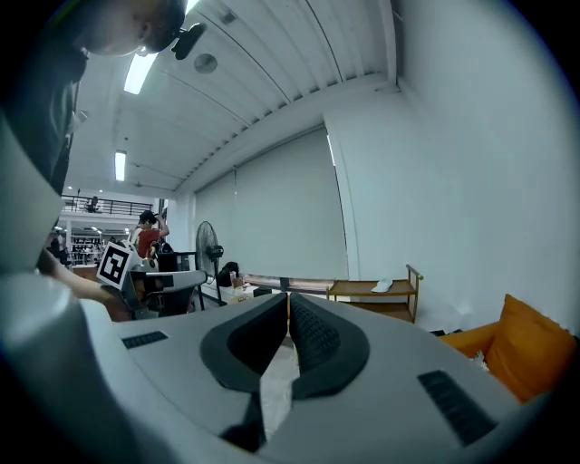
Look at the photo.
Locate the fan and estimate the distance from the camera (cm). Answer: (207, 240), 153 cm
